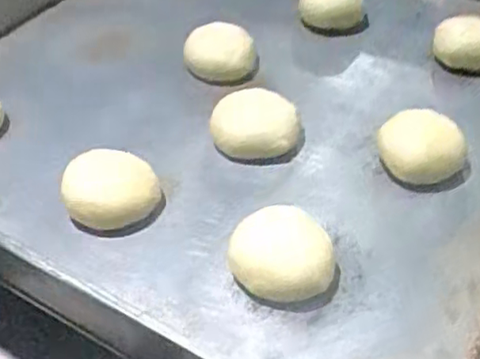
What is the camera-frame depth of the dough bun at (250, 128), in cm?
41.9
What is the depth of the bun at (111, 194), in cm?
37.8
